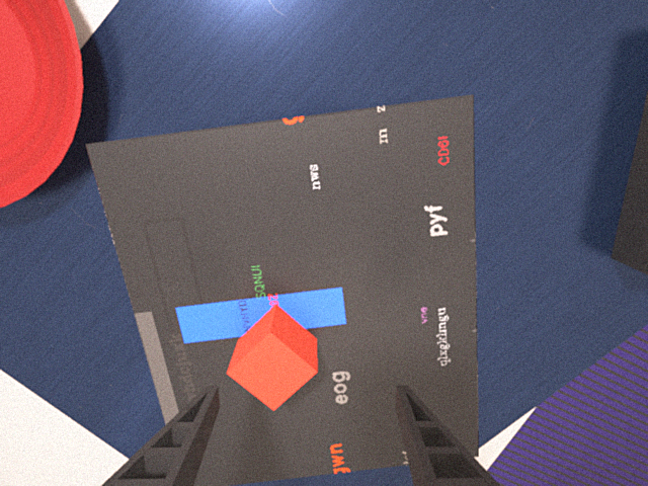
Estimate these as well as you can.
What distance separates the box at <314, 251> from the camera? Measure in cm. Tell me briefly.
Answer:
Measured from the camera, the box at <314, 251> is 17.7 centimetres away.
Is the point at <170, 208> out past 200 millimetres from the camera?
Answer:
Nope
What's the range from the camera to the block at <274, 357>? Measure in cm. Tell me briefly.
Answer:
The estimated depth of the block at <274, 357> from the camera is 16.2 centimetres.
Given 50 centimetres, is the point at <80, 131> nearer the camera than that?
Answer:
Yep
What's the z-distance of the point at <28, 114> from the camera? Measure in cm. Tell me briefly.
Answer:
The camera is separated from the point at <28, 114> by 22.8 centimetres.
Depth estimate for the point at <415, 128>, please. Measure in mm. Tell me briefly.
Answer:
In this image, the depth of the point at <415, 128> is roughly 163 millimetres.
